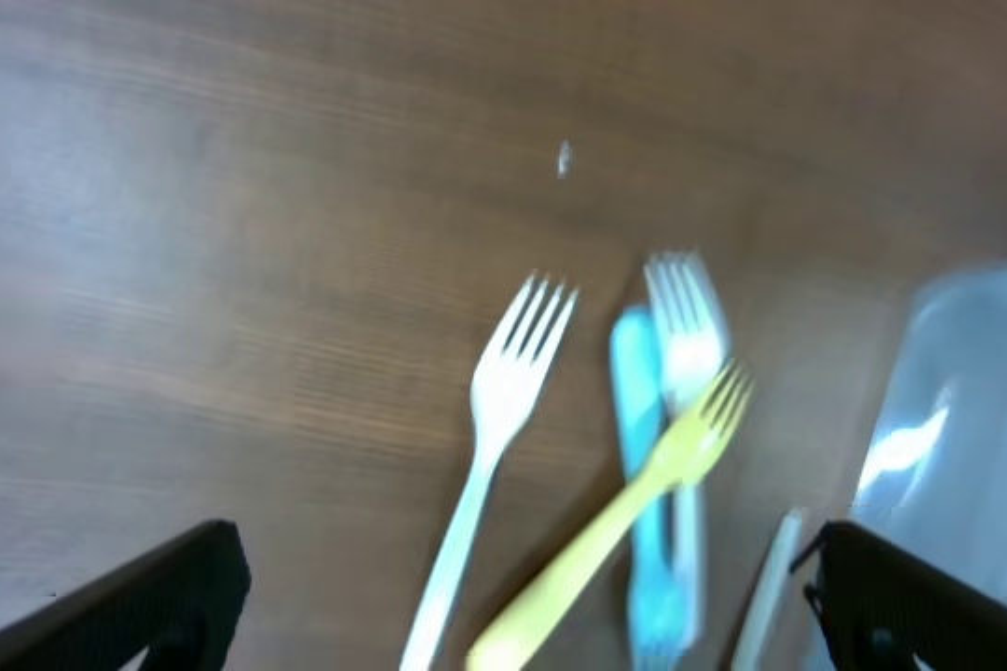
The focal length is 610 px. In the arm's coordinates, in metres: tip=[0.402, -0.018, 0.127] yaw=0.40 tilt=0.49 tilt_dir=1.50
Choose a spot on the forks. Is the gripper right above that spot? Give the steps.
Forks: at (495, 403)
Where the gripper would land: (444, 415)
Error right in the picture ≈ 0.019 m
Error up in the picture ≈ 0.004 m
Picture right, in the arm's axes = (cos(yaw), sin(yaw)) = (cos(0.40), sin(0.40)) = (0.921, 0.389)
Picture up, in the arm's axes = (-sin(yaw), cos(yaw)) = (-0.389, 0.921)
Move = error right * picture right + error up * picture up = 0.019 * (0.921, 0.389) + 0.004 * (-0.389, 0.921) = (0.016, 0.011) m
New position = tip + move = (0.402, -0.018) + (0.016, 0.011) = (0.418, -0.007) m
Distance to move = sqrt(0.016^2 + 0.011^2) = 0.019 m
Lined up (within 0.02 m)? 0.019 < 0.02, so yes
